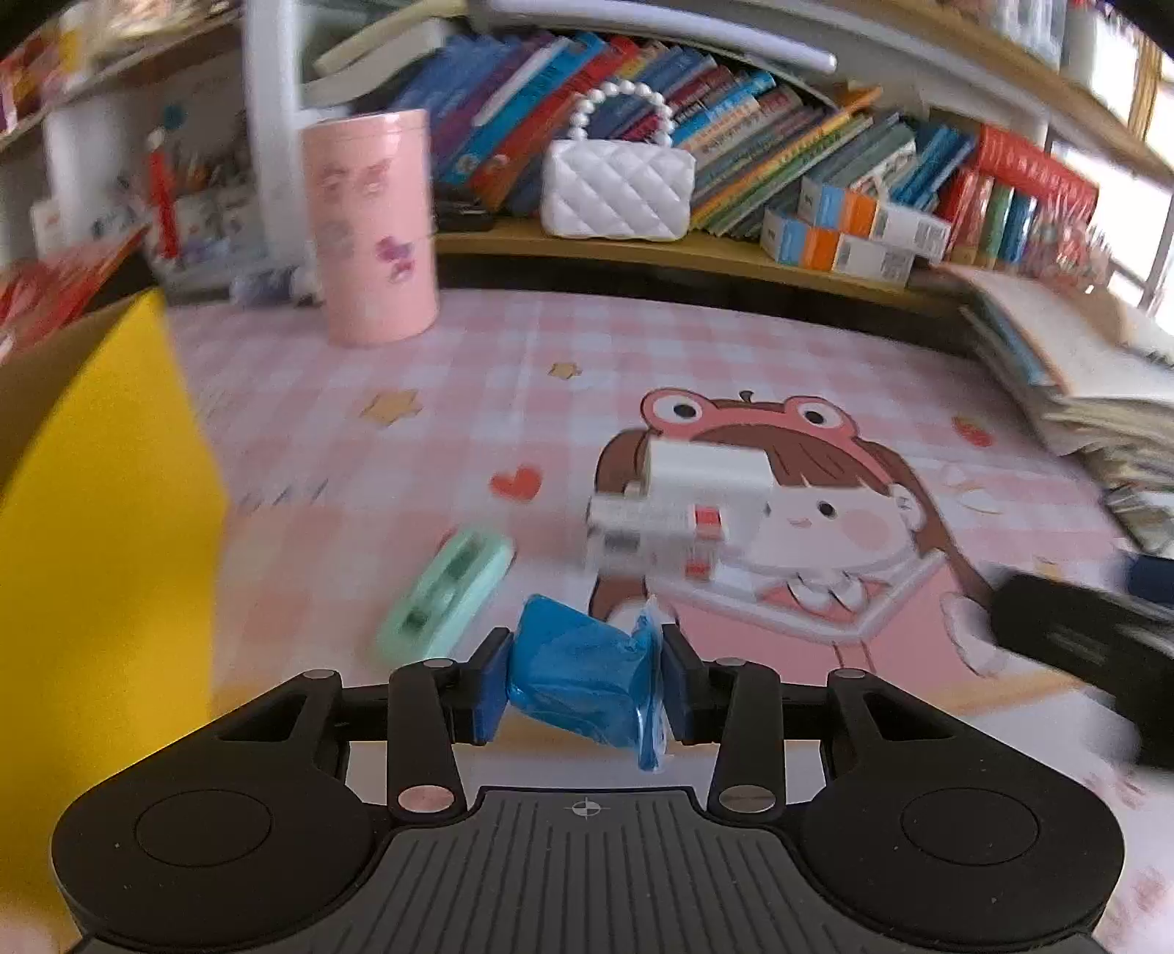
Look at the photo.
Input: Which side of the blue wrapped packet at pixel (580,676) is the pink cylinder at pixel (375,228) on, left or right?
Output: Left
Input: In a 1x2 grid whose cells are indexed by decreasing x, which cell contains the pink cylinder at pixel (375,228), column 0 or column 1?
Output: Column 1
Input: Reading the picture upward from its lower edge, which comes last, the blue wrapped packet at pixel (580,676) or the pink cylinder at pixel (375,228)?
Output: The pink cylinder
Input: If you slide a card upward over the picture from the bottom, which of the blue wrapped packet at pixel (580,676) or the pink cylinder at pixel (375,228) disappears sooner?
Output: The blue wrapped packet
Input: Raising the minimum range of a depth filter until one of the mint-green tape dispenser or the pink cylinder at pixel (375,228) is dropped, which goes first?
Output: The mint-green tape dispenser
